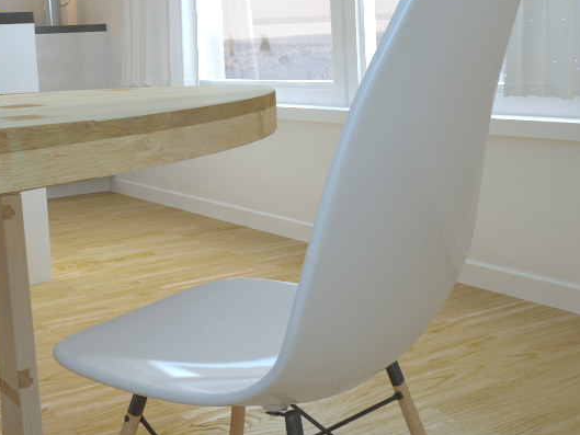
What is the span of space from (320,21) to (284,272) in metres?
1.03

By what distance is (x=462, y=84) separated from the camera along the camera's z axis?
0.93m

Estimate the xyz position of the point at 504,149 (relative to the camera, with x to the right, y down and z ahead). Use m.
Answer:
(0.65, -0.21, 2.94)

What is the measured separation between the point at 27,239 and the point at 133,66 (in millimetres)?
1620

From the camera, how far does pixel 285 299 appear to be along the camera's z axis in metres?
1.30

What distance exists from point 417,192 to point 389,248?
0.19ft

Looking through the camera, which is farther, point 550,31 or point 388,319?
point 550,31

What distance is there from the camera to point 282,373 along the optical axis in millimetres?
874

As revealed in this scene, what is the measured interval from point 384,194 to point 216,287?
19.8 inches

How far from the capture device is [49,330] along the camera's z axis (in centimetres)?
285

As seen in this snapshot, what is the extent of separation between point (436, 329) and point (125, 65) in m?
2.80

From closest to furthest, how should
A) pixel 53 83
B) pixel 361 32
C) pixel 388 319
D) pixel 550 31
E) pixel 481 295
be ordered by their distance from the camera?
pixel 388 319 → pixel 550 31 → pixel 481 295 → pixel 361 32 → pixel 53 83

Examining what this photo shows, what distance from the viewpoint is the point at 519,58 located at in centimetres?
271

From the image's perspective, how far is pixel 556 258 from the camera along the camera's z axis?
2.84m

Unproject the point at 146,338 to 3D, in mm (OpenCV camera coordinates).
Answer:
(-172, 144, 1173)

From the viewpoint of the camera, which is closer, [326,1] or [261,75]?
[326,1]

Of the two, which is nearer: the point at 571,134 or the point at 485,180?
the point at 571,134

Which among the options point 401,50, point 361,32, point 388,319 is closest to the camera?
point 401,50

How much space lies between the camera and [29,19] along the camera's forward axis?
10.7 feet

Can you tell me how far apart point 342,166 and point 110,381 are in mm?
352

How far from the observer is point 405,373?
2.38m

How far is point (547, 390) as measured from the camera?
2.23 m

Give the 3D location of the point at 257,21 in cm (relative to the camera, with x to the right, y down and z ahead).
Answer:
(-14, -85, 417)
